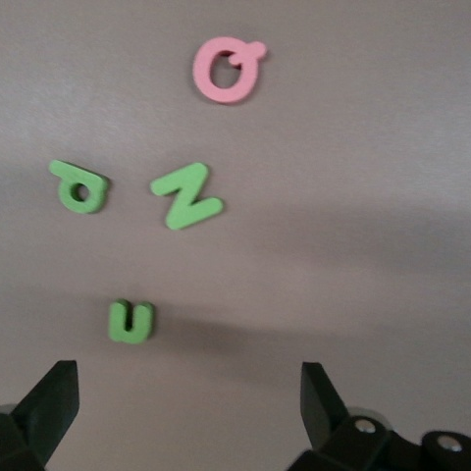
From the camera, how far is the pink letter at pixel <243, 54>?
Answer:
19.3 centimeters
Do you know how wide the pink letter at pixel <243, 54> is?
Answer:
3.3 centimeters
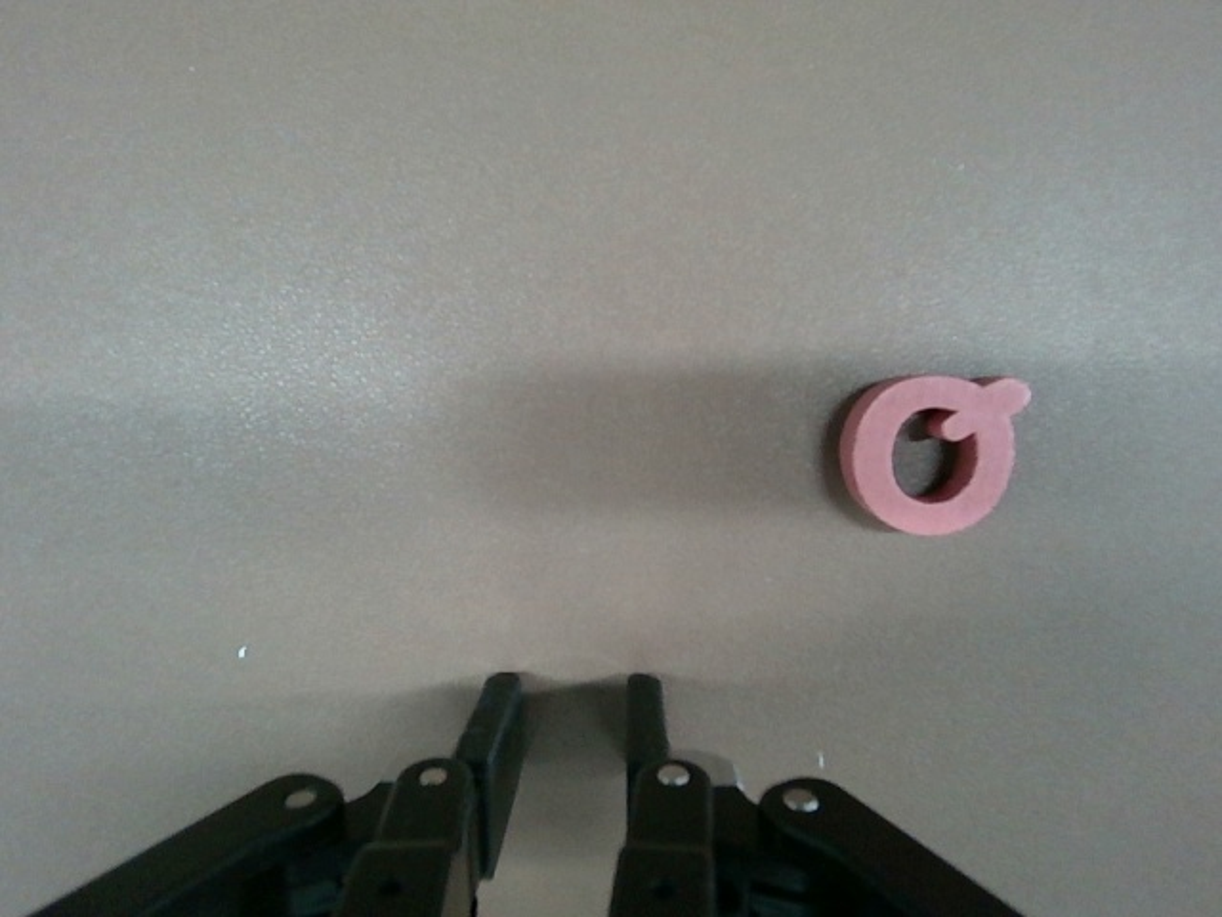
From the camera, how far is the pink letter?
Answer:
14.5 centimeters
